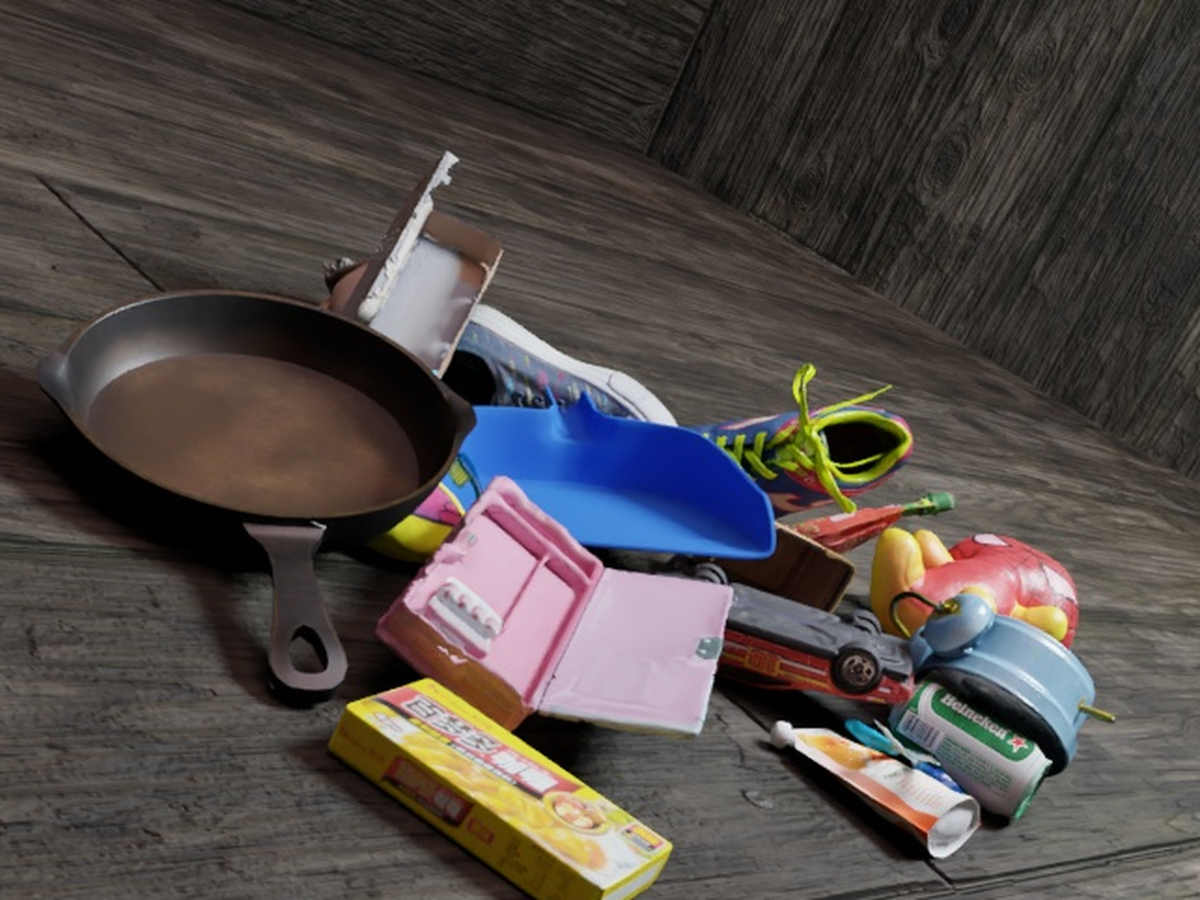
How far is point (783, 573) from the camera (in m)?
1.222
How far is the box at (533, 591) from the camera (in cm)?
96.3
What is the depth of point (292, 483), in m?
0.928
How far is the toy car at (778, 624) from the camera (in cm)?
111.1
